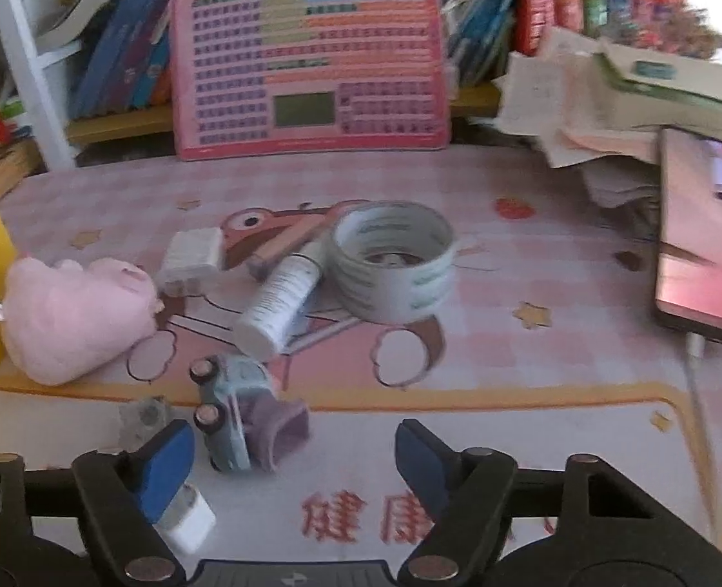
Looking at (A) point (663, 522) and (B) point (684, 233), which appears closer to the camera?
(A) point (663, 522)

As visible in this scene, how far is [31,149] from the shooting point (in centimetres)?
58.9

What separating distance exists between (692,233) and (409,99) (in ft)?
1.067

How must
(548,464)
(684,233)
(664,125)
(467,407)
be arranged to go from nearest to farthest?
(548,464) < (467,407) < (684,233) < (664,125)

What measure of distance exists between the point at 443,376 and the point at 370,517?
9.6 centimetres

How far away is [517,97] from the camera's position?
42.2 cm

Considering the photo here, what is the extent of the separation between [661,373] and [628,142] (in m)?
0.179

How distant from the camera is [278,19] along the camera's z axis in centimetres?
47.7

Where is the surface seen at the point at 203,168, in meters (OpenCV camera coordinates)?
(-0.176, -0.145, 0.515)

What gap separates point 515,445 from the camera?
9.28 inches

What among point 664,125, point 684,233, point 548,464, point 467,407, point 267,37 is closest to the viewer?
point 548,464

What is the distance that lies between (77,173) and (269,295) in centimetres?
44.5

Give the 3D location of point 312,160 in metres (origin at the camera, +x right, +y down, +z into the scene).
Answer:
(-0.050, -0.143, 0.505)

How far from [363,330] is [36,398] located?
22.7cm

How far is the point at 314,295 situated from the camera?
13.10 inches

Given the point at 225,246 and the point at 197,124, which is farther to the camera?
the point at 197,124

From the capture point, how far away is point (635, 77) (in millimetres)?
338

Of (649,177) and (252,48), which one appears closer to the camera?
(649,177)

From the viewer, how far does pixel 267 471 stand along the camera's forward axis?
23.0 centimetres

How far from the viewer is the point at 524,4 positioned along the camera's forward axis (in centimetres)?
48.5

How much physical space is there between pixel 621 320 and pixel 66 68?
2.450ft

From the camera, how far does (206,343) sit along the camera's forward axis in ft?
0.991

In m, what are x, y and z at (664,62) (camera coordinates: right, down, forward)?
(0.313, -0.230, 0.372)
